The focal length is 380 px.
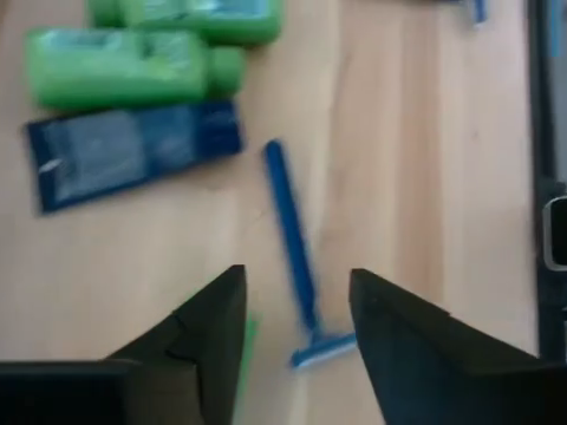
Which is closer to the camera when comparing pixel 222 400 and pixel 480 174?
pixel 222 400

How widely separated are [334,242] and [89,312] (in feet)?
0.418

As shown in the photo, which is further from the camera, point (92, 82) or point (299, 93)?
point (299, 93)

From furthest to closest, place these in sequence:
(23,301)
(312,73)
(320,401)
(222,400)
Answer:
(312,73)
(320,401)
(23,301)
(222,400)

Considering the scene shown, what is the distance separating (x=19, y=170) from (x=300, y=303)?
5.93 inches

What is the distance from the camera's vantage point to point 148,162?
0.173m

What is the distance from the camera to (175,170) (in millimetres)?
181

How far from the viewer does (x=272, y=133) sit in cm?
21.2

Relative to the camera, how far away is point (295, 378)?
0.191 m

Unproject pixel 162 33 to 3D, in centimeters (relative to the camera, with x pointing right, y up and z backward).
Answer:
(-5.7, 8.3, -17.6)

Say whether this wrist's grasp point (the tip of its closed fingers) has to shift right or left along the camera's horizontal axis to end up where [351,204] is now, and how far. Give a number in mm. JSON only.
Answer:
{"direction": "right", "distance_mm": 33}

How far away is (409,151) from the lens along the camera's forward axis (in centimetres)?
23.6

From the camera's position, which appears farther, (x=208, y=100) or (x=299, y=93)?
(x=299, y=93)

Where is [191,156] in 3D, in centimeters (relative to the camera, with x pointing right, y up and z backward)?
(-4.3, 2.6, -17.8)

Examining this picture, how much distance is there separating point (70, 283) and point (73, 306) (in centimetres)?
1.0

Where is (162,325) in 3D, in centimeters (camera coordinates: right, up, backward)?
(-2.2, -2.1, -6.9)

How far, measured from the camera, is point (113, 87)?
17.0 cm

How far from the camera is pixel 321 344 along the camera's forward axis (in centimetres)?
19.8

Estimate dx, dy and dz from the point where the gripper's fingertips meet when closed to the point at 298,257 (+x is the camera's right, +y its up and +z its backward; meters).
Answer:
(0.003, -0.004, -0.093)

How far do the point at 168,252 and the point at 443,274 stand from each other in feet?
0.513

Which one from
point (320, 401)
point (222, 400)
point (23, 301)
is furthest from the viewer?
point (320, 401)

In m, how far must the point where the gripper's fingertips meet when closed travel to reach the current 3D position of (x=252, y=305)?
0.088

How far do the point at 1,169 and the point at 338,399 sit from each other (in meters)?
0.198

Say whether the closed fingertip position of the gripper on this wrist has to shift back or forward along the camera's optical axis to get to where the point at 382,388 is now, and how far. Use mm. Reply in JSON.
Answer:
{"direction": "back", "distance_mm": 24}

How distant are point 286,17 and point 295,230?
12.9 cm

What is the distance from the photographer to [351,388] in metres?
0.199

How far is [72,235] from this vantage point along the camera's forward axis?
17.4 centimetres
